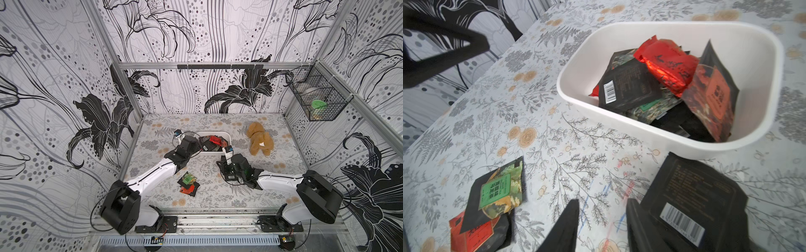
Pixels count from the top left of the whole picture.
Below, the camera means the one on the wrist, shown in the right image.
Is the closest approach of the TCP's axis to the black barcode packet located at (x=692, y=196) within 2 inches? Nope.
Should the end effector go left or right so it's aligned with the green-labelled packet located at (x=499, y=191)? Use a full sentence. With the gripper as reference, the green-labelled packet located at (x=499, y=191) sits to the left.
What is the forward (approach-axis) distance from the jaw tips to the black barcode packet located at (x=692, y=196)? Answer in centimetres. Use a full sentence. The gripper's remaining advance to be level with the black barcode packet located at (x=692, y=196) is 4 centimetres.
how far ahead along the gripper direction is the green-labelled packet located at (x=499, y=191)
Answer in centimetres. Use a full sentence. Looking down the gripper's axis, the fingertips are behind the green-labelled packet located at (x=499, y=191) by 9 centimetres.
